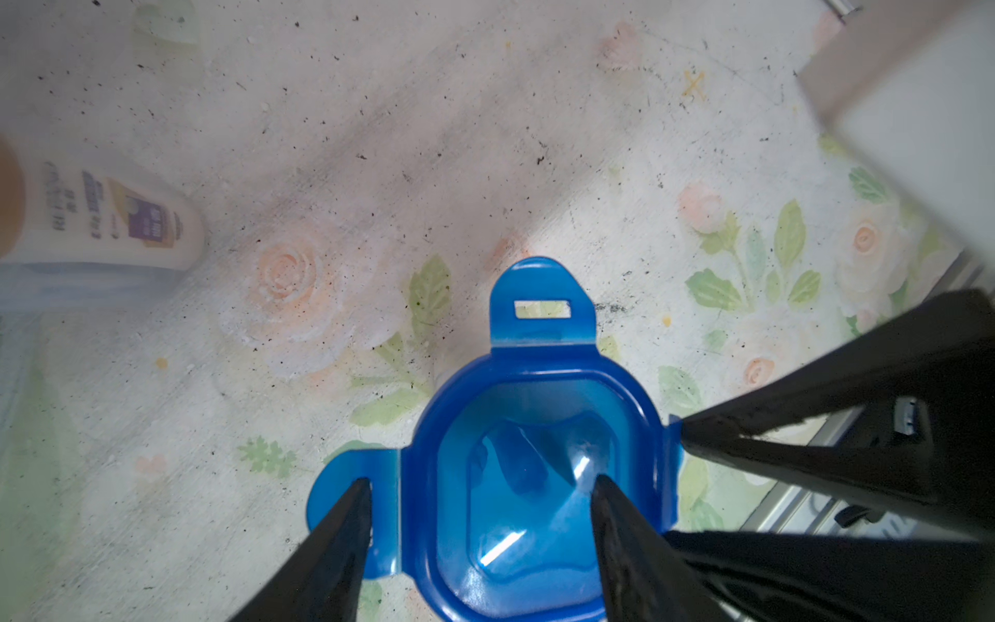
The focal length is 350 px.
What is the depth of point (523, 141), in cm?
25.1
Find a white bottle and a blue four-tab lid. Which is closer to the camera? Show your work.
White bottle: pixel (102, 214), depth ≈ 14.4 cm
Blue four-tab lid: pixel (538, 473), depth ≈ 10.3 cm
Compare the depths: 10.3 < 14.4
Closer to the camera: blue four-tab lid
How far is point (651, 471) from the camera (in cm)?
10.9
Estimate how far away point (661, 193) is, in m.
0.27
